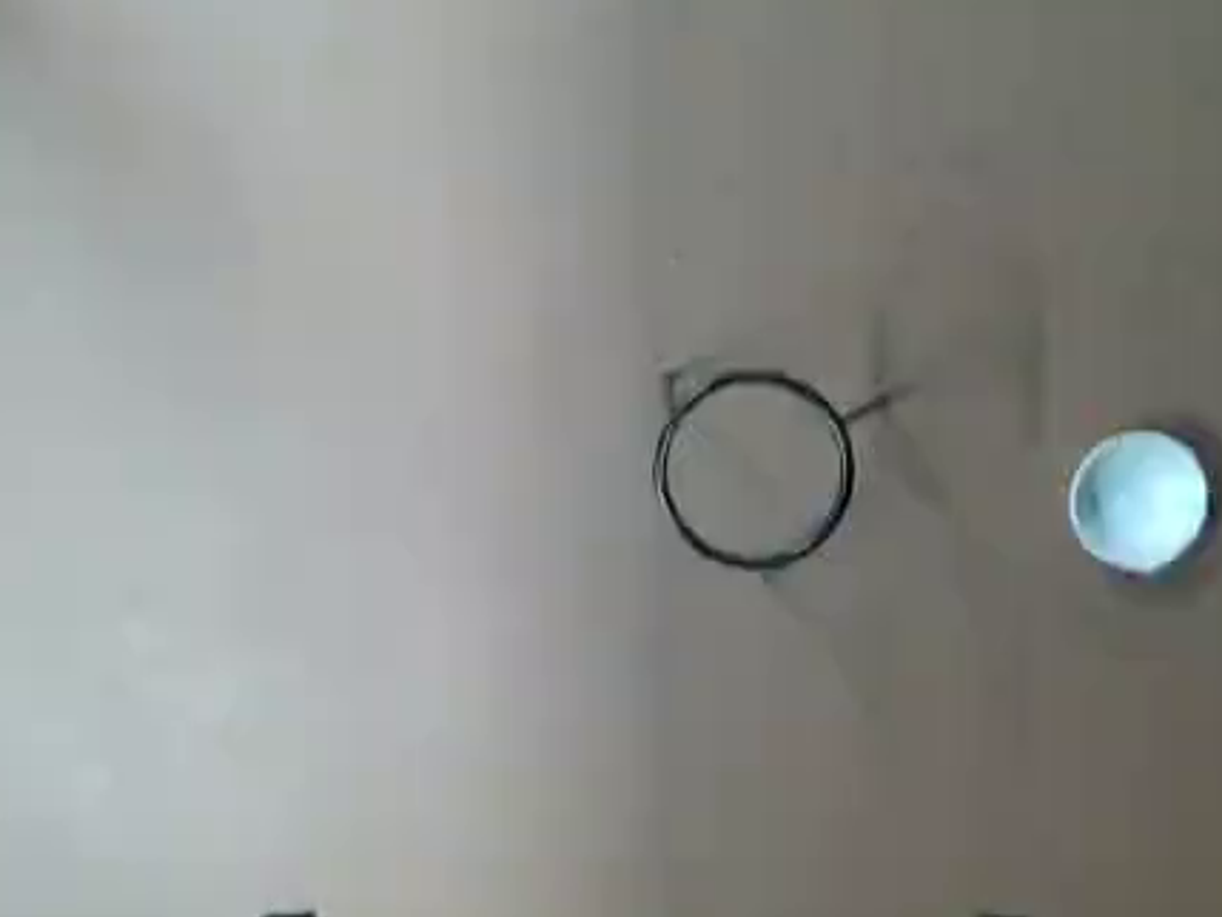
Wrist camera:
Question: Would the white crucible located at (x=1135, y=496) go between two walls 13 centimeters apart? Answer yes or no.
Answer: yes

Question: depth of the white crucible located at (x=1135, y=496)
A rough figure will do.
Answer: 55 centimeters

